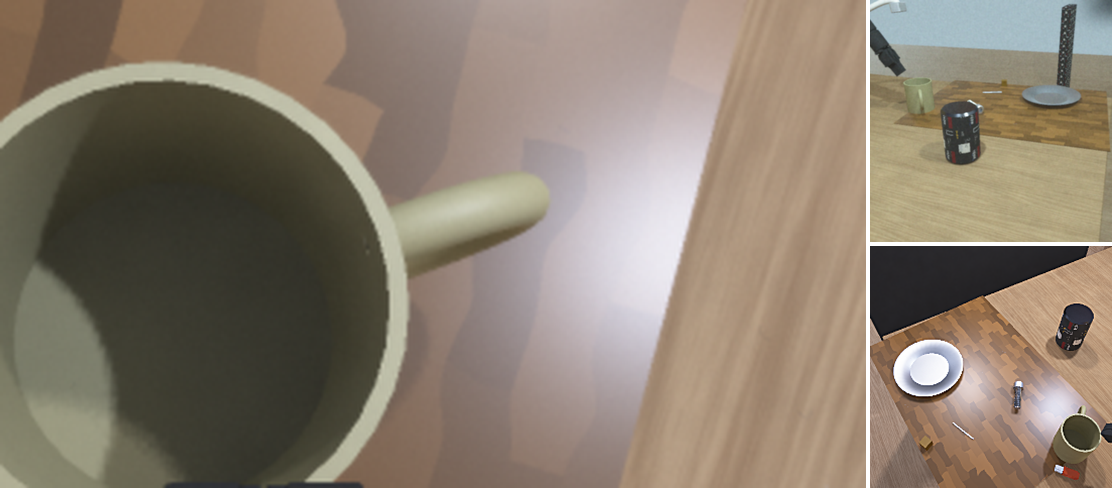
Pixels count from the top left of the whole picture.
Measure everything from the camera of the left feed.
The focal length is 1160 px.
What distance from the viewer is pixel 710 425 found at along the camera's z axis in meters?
0.279

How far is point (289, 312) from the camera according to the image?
258 mm

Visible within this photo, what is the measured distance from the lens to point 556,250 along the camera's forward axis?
0.907ft

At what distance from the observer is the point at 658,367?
0.279 metres
